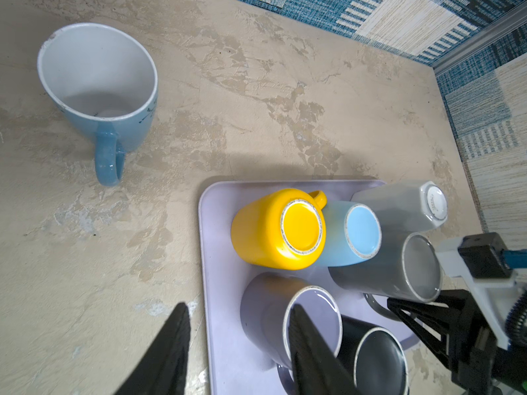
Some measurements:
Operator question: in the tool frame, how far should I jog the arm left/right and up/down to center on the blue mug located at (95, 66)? left: 14.2 cm, then up: 9.2 cm
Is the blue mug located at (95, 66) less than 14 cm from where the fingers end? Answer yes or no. no
